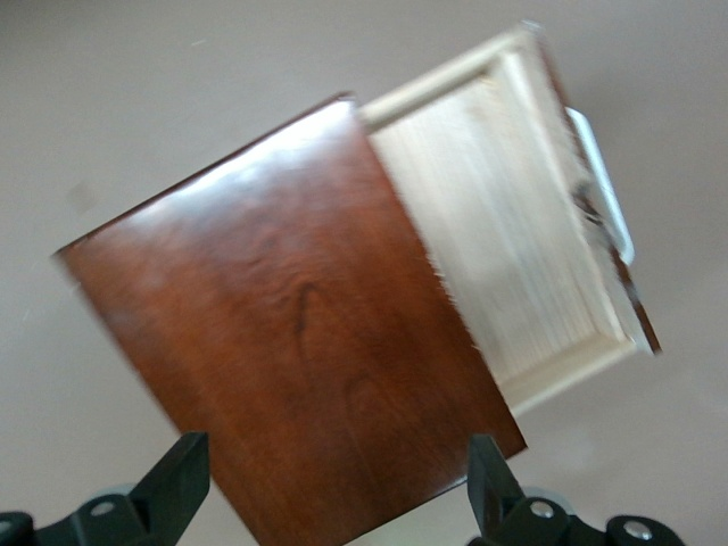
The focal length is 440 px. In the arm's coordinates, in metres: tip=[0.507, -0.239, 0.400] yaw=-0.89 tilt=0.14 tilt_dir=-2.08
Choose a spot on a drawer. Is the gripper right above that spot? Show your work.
Drawer: pixel (512, 228)
Spot straight below the gripper: (341, 301)
Offset right in the image ≈ 0.176 m
Offset up in the image ≈ 0.044 m
Image right, in the arm's axes = (cos(yaw), sin(yaw)) = (cos(-0.89), sin(-0.89)) = (0.629, -0.777)
Image up, in the arm's axes = (-sin(yaw), cos(yaw)) = (0.777, 0.629)
Move = offset right · image right + offset up · image up = 0.176 · (0.629, -0.777) + 0.044 · (0.777, 0.629) = (0.145, -0.109) m
New position = tip + move = (0.507, -0.239) + (0.145, -0.109) = (0.652, -0.348) m
Length of the move = √(0.145² + (-0.109)²) = 0.181 m
Lined up (within 0.02 m)? 0.181 ≥ 0.02, so no
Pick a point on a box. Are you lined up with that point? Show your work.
Box: pixel (297, 330)
Spot straight below the gripper: (341, 301)
Offset right in the image ≈ -0.036 m
Offset up in the image ≈ -0.022 m
Image right, in the arm's axes = (cos(yaw), sin(yaw)) = (cos(-0.89), sin(-0.89)) = (0.629, -0.777)
Image up, in the arm's axes = (-sin(yaw), cos(yaw)) = (0.777, 0.629)
Move = offset right · image right + offset up · image up = -0.036 · (0.629, -0.777) + (-0.022) · (0.777, 0.629) = (-0.040, 0.014) m
New position = tip + move = (0.507, -0.239) + (-0.040, 0.014) = (0.467, -0.225) m
Length of the move = √((-0.040)² + 0.014²) = 0.042 m
Lined up (within 0.02 m)? 0.042 ≥ 0.02, so no
